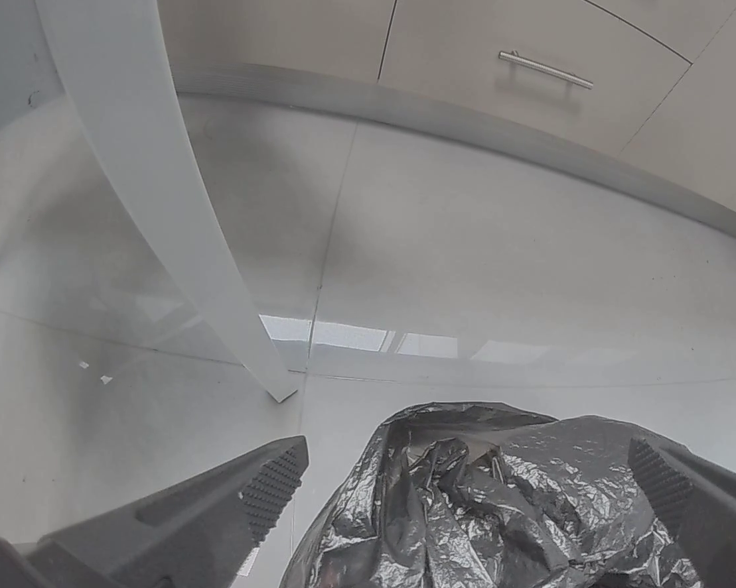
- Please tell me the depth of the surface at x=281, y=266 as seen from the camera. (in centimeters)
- ~44.8 centimeters.
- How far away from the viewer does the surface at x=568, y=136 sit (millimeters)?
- ~489 millimeters.
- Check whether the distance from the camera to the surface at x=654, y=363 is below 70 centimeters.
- Yes.
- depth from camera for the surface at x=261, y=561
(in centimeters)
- ~29.4 centimeters.
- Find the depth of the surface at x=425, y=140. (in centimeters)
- ~60.4 centimeters.
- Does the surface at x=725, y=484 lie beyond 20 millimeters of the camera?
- Yes.
